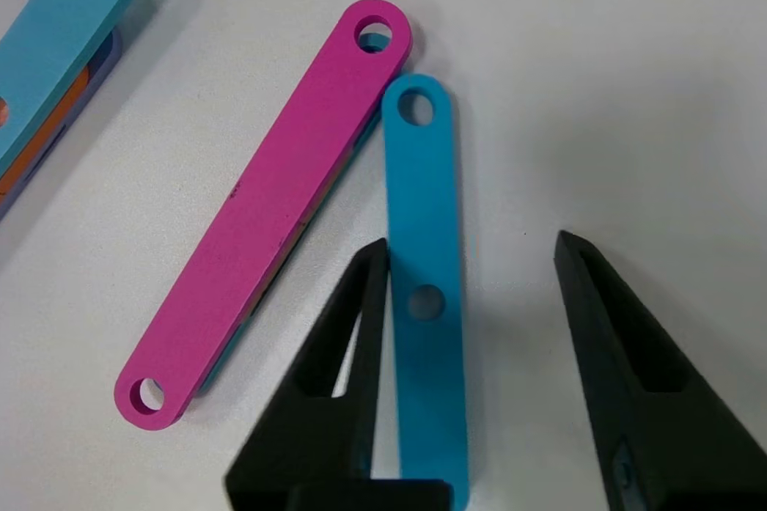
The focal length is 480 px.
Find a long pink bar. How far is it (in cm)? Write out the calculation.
Location: (257, 226)
Endpoints: (230, 194), (298, 236)
Size in the image = sqrt((298 - 230)^2 + (236 - 194)^2) = 80 px
True size: about 2.0 cm
Depth = focal length * true size / size in the image = 480 * 2.0 / 80 = 12.0 cm
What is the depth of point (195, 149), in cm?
13.5
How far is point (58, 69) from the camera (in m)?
0.13
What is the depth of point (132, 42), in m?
0.14
